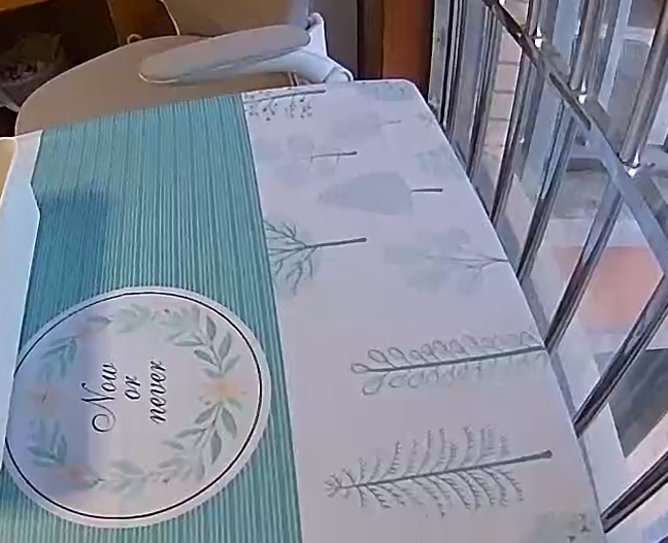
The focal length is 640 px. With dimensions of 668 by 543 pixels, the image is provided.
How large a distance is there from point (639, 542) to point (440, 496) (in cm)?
33.2

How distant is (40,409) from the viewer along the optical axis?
1.374ft

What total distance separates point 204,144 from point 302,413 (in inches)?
12.70

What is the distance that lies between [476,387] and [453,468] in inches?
2.64

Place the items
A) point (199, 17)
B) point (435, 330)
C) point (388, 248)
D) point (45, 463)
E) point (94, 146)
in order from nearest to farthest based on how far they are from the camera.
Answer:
point (45, 463)
point (435, 330)
point (388, 248)
point (94, 146)
point (199, 17)

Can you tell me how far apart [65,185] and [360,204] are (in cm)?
29.0

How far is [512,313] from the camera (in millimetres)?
495

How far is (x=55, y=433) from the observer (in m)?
0.406

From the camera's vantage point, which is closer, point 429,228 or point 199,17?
point 429,228

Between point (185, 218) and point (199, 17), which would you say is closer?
point (185, 218)

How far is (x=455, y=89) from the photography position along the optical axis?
1.012 meters

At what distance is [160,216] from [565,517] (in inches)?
16.40

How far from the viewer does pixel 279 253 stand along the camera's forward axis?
0.527 meters

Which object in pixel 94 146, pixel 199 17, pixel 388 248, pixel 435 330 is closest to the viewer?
pixel 435 330

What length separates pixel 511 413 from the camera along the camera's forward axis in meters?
0.435

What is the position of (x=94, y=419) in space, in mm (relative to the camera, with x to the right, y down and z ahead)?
(-169, 105, 416)

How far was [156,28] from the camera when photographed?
1.268 metres

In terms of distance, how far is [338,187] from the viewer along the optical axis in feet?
1.926

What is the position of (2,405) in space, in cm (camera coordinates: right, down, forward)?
(-23.0, 9.1, 38.9)

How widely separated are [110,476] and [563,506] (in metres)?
0.311

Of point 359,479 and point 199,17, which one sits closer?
point 359,479

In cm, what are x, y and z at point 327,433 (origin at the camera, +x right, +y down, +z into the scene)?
(-0.3, 10.8, 41.9)

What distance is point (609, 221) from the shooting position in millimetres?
588
